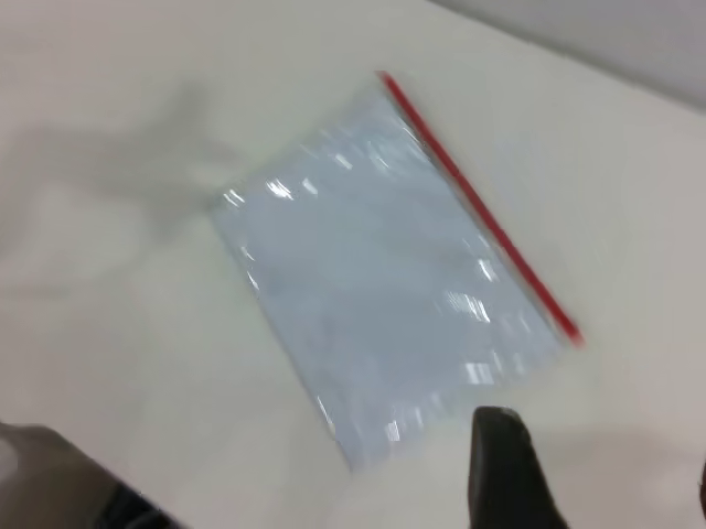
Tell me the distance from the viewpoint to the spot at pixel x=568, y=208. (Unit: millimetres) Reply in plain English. Somewhere near 627 millimetres.
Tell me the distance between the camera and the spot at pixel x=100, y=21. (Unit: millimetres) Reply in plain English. Maybe 798 millimetres.
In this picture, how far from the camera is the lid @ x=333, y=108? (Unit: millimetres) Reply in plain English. I can't find the lid in this picture.
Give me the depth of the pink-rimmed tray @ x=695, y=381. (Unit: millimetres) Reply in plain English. I can't see the pink-rimmed tray here.
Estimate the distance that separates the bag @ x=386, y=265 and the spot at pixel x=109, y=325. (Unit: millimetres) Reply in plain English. Roughly 288 millimetres.
